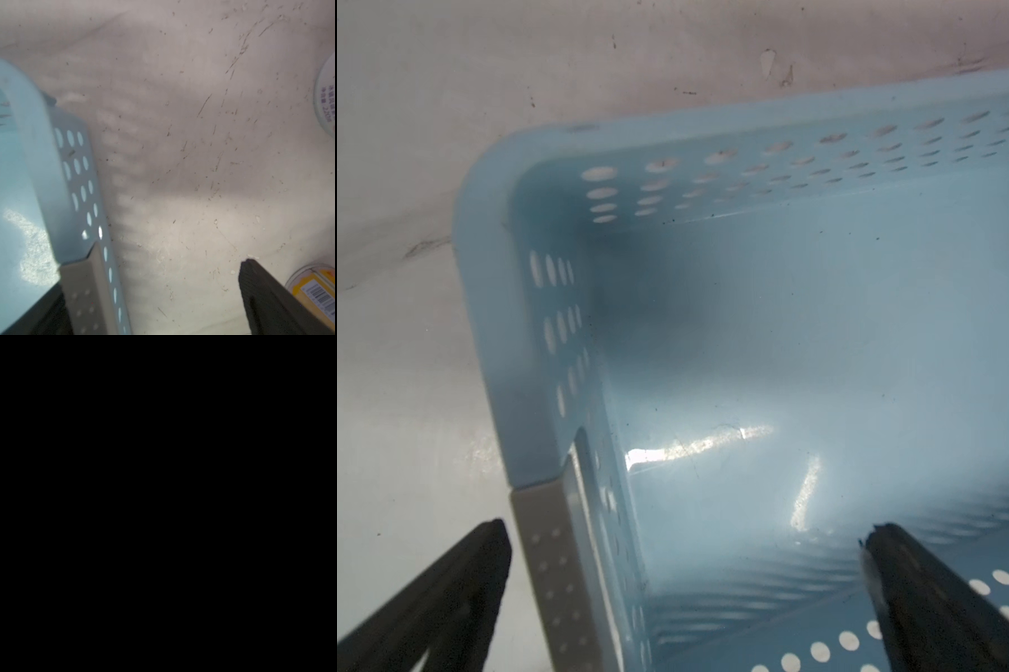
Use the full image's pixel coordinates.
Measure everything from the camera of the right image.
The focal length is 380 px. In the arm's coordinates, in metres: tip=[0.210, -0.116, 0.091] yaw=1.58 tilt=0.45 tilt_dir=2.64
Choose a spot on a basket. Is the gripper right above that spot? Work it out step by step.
Basket: pixel (490, 278)
Spot straight below the gripper: (654, 437)
Gap right in the image ≈ -0.041 m
Gap up in the image ≈ 0.062 m
Image right, in the arm's axes = (cos(yaw), sin(yaw)) = (cos(1.58), sin(1.58)) = (-0.009, 1.000)
Image up, in the arm's axes = (-sin(yaw), cos(yaw)) = (-1.000, -0.009)
Move = gap right × image right + gap up × image up = -0.041 × (-0.009, 1.000) + 0.062 × (-1.000, -0.009) = (-0.062, -0.042) m
Goal = tip + move = (0.210, -0.116) + (-0.062, -0.042) = (0.148, -0.158) m
Length of the move = √((-0.062)² + (-0.042)²) = 0.075 m
Lined up (within 0.02 m)? 0.075 ≥ 0.02, so no
